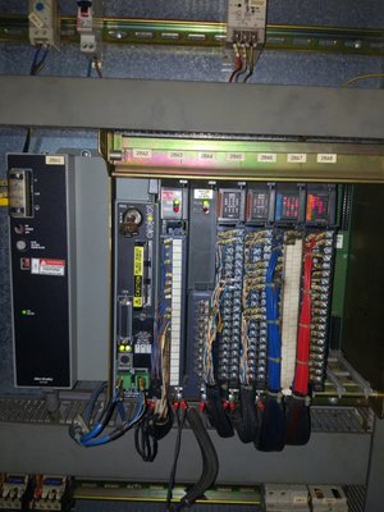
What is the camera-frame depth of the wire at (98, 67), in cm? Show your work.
Edges: (95, 56), (98, 77)
True size across the line of sight ≈ 2.7 cm
Size in pixels = √((98 − 95)² + (77 − 56)²) = 21 px
Focal length ≈ 410 px
Depth = focal length × true size / size in pixels = 410 × 2.7 / 21 = 52.7 cm
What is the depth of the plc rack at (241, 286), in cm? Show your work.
Edges: (225, 187), (225, 406)
True size across the line of sight ≈ 28.0 cm
Size in pixels = 406 − 187 = 219 px
Depth = focal length × true size / size in pixels = 410 × 28.0 / 219 = 52.4 cm
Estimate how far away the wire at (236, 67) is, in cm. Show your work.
Edges: (240, 55), (232, 82)
True size across the line of sight ≈ 3.6 cm
Size in pixels = √((240 − 232)² + (82 − 55)²) = 28 px
Depth = focal length × true size / size in pixels = 410 × 3.6 / 28 = 52.7 cm
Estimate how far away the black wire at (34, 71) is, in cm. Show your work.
Edges: (44, 45), (22, 151)
True size across the line of sight ≈ 14.3 cm
Size in pixels = √((44 − 22)² + (151 − 45)²) = 108 px
Depth = focal length × true size / size in pixels = 410 × 14.3 / 108 = 54.3 cm
